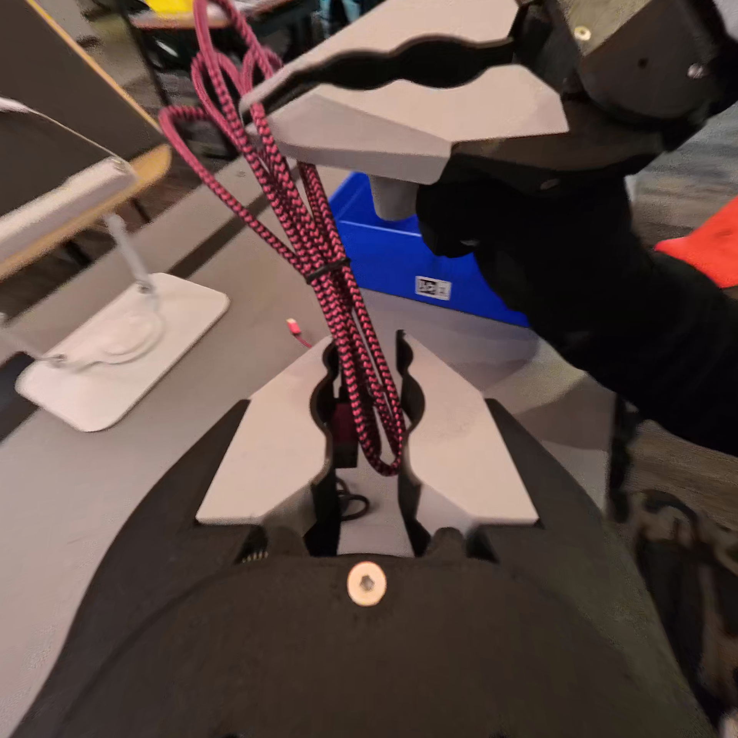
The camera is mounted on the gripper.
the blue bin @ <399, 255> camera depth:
34.8 cm
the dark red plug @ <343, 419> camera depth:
10.9 cm
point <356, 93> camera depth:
9.2 cm
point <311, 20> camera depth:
248.7 cm
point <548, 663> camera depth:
4.1 cm
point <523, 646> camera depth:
4.3 cm
